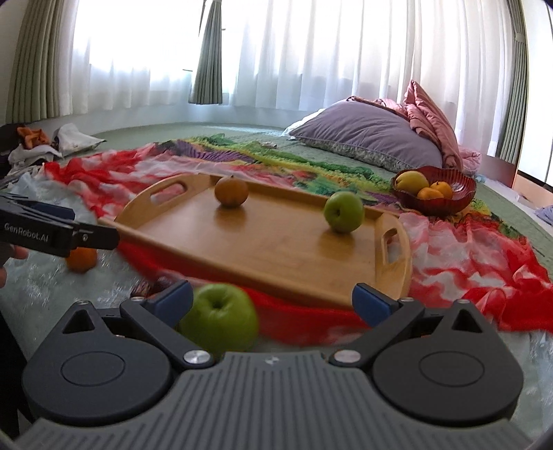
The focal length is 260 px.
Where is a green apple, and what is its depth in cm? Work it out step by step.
Position in the image: (344, 210)
Endpoints: (333, 194), (356, 228)
Apparent size = √((356 - 333)² + (228 - 194)²) = 41 px
True size ≈ 5.5 cm
Distance = focal length × true size / apparent size = 260 × 5.5 / 41 = 34.9 cm
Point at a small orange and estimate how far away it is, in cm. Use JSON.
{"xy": [81, 260], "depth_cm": 21.3}
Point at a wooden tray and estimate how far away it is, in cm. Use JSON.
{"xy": [275, 244], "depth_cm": 30.6}
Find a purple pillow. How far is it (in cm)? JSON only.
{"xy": [362, 132], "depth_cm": 93.4}
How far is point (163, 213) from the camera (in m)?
0.350
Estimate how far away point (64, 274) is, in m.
0.207
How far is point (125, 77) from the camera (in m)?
1.101
